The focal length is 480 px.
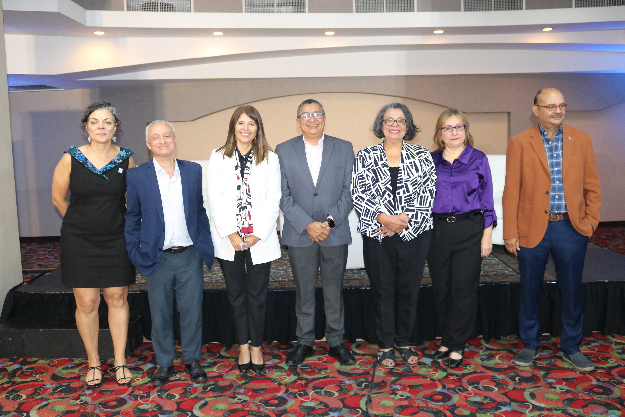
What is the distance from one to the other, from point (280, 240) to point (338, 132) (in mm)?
4502

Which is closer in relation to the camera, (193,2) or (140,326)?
(140,326)

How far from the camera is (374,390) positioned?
250cm

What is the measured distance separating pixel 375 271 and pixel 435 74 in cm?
489

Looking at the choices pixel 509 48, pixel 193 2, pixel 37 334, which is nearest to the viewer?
pixel 37 334

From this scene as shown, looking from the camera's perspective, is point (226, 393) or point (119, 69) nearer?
point (226, 393)

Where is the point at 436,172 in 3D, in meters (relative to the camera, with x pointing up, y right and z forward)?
(0.22, 0.75, 2.87)

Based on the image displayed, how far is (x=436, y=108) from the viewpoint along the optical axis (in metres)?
7.24

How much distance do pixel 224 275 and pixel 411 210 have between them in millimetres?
1166

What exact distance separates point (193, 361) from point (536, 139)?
8.18ft

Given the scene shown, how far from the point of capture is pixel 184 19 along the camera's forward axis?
5641mm

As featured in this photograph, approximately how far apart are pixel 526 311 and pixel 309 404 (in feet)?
4.87

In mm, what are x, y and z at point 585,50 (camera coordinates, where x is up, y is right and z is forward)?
(2261, 3906, 6793)

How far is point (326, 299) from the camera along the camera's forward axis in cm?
305

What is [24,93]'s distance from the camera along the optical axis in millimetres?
7441

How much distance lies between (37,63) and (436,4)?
16.7 feet

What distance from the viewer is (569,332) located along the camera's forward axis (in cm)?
298

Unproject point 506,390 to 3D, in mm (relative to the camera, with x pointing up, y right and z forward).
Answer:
(-1016, 1087, 2662)

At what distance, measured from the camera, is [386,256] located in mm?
2855

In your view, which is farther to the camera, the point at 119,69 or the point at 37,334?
the point at 119,69

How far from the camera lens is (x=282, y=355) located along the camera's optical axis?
328 cm

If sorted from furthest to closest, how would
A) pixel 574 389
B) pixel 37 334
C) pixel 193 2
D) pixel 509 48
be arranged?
pixel 509 48, pixel 193 2, pixel 37 334, pixel 574 389

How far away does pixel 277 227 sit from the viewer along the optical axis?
23.4 ft
